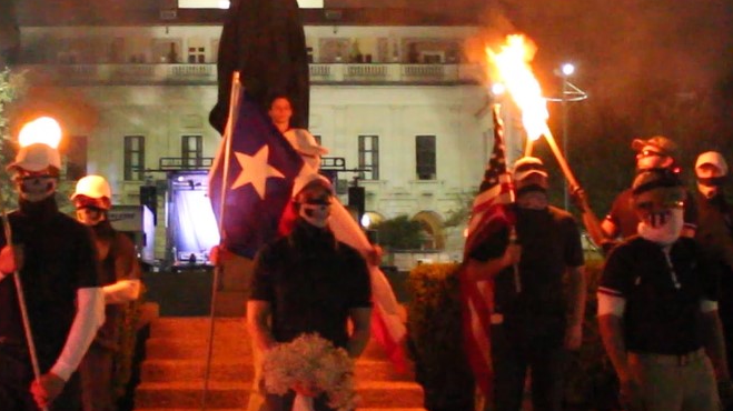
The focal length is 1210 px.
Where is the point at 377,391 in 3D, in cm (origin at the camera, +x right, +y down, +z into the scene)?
(7, 130, 842)

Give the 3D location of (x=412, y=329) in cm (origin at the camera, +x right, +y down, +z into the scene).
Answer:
(36, 100, 979)

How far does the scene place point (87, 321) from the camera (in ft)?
18.5

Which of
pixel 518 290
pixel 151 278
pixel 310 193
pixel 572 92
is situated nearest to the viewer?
pixel 310 193

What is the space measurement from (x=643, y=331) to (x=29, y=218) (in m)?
3.09

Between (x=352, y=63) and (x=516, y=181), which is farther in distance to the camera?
(x=352, y=63)

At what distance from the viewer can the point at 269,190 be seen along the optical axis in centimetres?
730

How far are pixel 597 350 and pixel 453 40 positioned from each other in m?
67.2

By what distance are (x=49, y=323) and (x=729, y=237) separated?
4730mm

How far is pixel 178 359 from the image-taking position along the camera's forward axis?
9115 mm

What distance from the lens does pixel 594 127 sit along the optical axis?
159 feet

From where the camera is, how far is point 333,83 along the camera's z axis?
70.2 meters

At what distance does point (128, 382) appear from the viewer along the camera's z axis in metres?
8.88

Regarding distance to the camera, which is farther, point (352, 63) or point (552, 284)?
point (352, 63)

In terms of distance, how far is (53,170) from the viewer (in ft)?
19.2

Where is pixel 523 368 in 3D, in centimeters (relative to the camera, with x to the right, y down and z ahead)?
(98, 102, 762)

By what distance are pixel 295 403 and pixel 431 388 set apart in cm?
401

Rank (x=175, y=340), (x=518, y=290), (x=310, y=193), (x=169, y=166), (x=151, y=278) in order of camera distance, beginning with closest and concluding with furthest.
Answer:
(x=310, y=193) → (x=518, y=290) → (x=175, y=340) → (x=151, y=278) → (x=169, y=166)

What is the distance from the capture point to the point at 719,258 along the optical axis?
816 centimetres

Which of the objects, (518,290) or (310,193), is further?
(518,290)

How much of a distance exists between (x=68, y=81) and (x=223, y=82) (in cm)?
6027

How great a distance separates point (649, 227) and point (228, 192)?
2.51 m

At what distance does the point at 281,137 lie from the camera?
24.2ft
